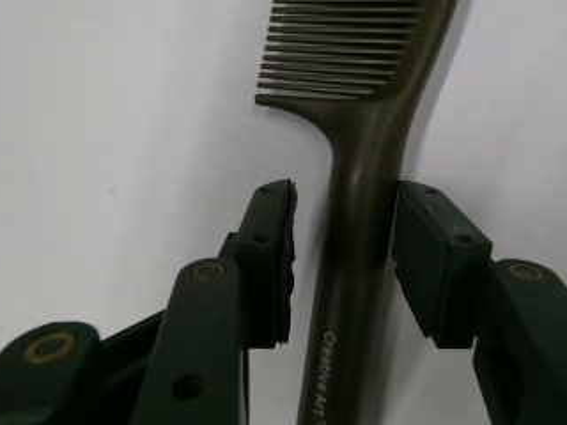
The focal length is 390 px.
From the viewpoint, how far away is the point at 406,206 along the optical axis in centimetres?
8.7

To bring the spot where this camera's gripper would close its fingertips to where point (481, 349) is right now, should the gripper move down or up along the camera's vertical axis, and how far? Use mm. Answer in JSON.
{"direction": "down", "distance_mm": 24}

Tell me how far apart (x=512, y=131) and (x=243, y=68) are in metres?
0.079

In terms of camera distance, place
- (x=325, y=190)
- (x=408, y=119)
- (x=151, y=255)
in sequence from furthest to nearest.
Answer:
(x=151, y=255) → (x=325, y=190) → (x=408, y=119)

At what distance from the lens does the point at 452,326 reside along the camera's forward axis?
2.92 inches

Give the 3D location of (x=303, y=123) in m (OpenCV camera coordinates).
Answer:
(0.006, -0.027, 0.115)

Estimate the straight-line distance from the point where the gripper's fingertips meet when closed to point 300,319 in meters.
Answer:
0.040

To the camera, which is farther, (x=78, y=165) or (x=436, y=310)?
(x=78, y=165)

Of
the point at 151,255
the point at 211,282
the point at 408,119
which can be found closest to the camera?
the point at 211,282

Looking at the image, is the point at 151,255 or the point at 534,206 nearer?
the point at 534,206

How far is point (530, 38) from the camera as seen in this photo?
0.306 feet

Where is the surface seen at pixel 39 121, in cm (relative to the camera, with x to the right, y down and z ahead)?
(-8.6, -3.2, 14.4)

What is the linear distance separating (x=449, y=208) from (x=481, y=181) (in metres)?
0.030

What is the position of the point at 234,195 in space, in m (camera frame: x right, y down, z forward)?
(-0.015, -0.005, 0.126)

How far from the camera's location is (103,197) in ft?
0.462

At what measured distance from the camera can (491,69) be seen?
97 mm

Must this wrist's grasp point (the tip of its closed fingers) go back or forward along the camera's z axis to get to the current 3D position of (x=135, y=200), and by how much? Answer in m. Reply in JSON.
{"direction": "forward", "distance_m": 0.027}

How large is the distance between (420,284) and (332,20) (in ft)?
0.216

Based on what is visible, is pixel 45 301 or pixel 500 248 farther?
pixel 45 301

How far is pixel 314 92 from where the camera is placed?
0.316 ft

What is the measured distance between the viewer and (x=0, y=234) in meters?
0.158

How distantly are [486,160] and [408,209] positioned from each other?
0.113 feet

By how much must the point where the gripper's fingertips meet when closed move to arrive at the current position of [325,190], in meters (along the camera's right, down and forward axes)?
(-0.008, -0.009, 0.006)

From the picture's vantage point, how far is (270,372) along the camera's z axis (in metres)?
0.132

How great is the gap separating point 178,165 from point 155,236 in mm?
27

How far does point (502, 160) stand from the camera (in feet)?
0.327
